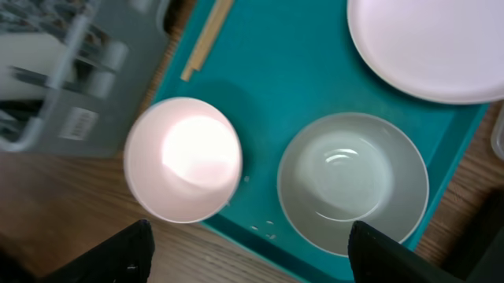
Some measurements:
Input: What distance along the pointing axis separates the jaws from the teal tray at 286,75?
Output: Approximately 21.0 cm.
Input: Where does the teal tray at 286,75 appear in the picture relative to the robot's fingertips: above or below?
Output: Above.
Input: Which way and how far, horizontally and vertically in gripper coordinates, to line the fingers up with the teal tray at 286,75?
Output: Right 3.8 cm, up 2.1 cm.
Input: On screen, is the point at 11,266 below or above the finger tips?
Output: Below.
